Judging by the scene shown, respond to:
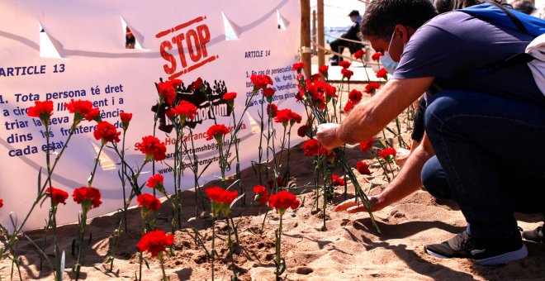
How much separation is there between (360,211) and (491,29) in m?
1.05

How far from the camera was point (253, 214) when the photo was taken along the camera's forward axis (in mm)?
3408

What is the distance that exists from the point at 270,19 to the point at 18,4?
196 cm

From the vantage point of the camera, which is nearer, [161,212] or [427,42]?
[427,42]

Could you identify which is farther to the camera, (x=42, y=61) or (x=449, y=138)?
(x=42, y=61)

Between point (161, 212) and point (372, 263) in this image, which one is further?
point (161, 212)

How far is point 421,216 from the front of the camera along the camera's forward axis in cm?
316

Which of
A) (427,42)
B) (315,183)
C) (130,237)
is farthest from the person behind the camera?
(315,183)

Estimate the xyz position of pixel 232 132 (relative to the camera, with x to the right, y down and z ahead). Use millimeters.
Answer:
(-261, -51, 4230)

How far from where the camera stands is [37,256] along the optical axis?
2785mm

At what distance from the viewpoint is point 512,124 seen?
2.34m

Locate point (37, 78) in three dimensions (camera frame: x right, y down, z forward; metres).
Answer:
(-1.14, -0.30, 3.15)

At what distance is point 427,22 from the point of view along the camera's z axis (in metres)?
2.41

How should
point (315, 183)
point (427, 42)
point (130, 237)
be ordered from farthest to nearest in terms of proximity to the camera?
1. point (315, 183)
2. point (130, 237)
3. point (427, 42)

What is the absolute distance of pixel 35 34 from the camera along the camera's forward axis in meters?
3.15

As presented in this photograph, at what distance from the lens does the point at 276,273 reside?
2.38m

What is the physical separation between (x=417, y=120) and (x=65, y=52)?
1.79 m

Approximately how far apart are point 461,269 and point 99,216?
1923 millimetres

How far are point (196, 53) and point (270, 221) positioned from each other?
4.23ft

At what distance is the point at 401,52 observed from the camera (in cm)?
270

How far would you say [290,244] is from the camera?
284 cm

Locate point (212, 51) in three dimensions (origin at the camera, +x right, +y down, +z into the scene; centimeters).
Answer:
(-38, -56, 409)

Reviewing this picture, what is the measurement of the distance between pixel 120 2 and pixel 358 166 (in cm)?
156
